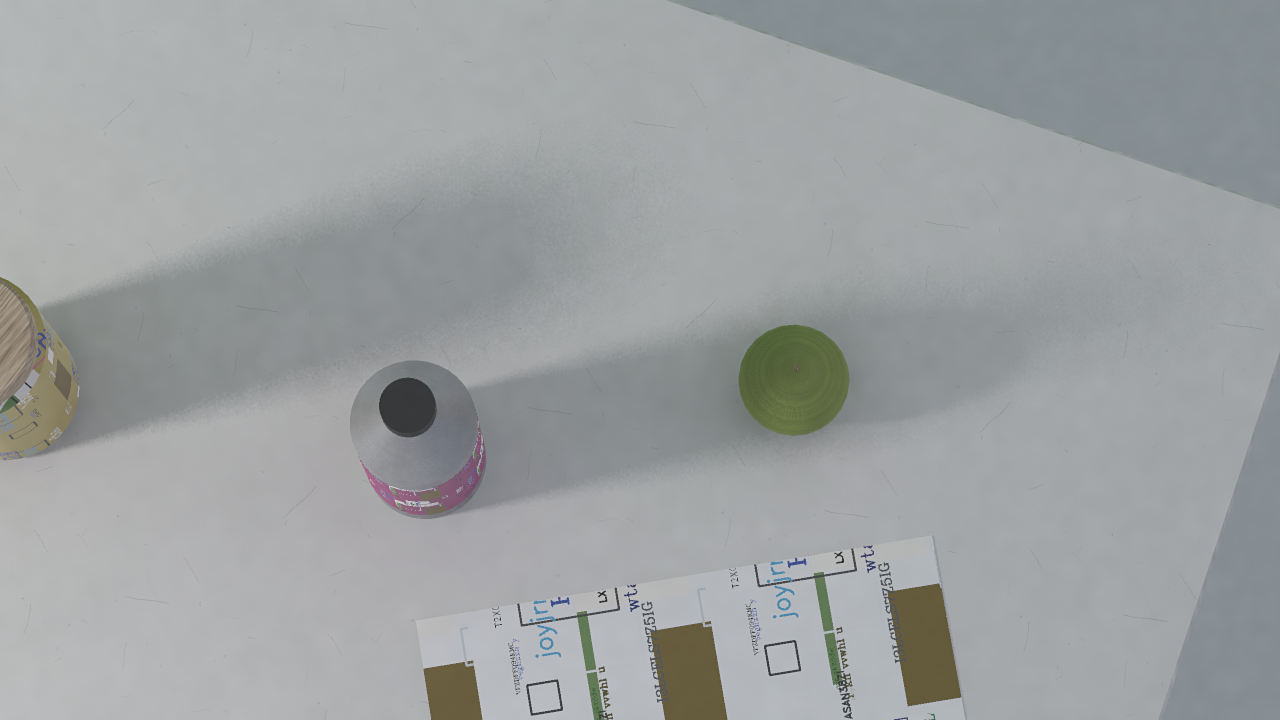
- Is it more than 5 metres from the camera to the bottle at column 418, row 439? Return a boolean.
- false
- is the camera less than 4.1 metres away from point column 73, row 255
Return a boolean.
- true
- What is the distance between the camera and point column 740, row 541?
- 2.29 metres
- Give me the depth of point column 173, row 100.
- 2.34 metres
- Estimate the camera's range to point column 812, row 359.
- 2.25 metres
